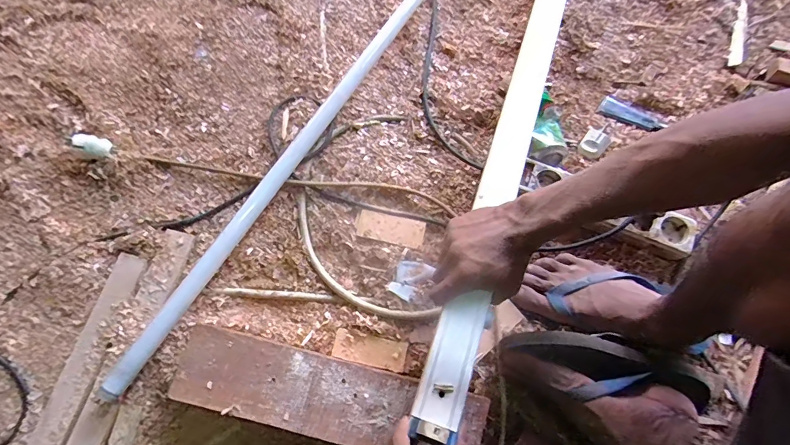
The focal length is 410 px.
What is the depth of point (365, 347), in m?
0.52
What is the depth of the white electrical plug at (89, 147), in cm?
56.3
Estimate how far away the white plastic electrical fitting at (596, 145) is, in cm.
61.2
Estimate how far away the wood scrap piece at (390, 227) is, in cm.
58.0
